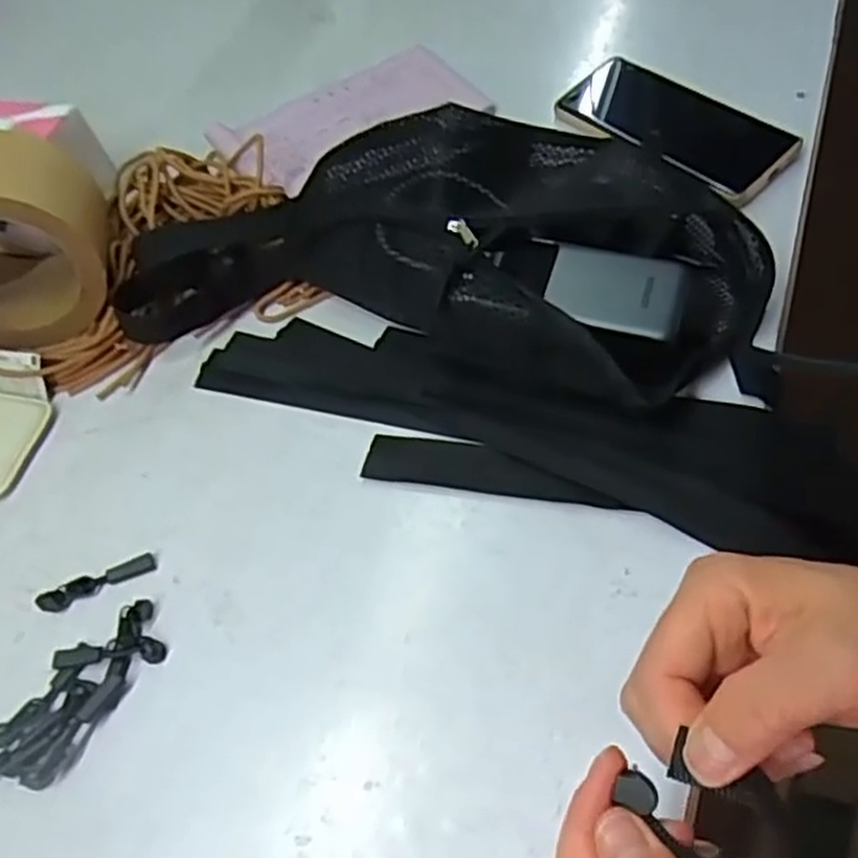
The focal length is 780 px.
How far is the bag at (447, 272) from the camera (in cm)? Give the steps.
Opposite edges: (143, 235), (764, 314)
Physical span ≈ 38.3 cm
Span in the image = √((764 - 143)² + (314 - 235)²) = 626 px
Depth = focal length · physical span / span in the image = 780 · 38.3 / 626 = 47.7 cm
